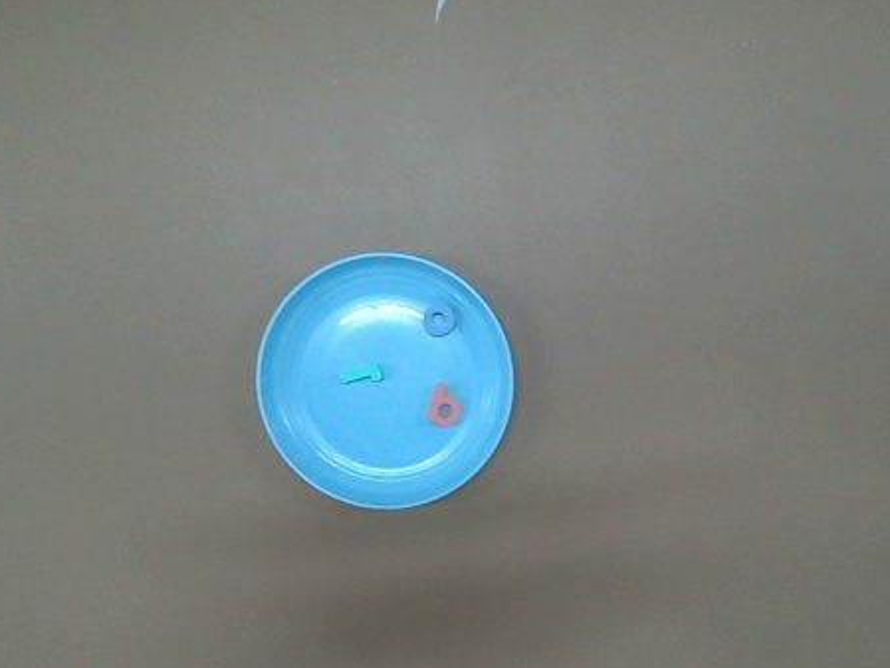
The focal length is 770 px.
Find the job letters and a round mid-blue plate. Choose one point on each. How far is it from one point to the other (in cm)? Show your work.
Job letters: pixel (445, 413), depth: about 61.4 cm
Round mid-blue plate: pixel (300, 427), depth: about 61.1 cm
Offset across the image: about 11.5 cm
Depth offset = 61.4 - 61.1 = 0.3 cm
Total distance = sqrt(offset across the image^2 + depth offset^2) = sqrt(11.5^2 + 0.3^2) = 11.5 cm
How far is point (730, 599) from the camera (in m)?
0.650
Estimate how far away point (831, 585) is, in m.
0.649
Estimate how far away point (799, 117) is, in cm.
58.5
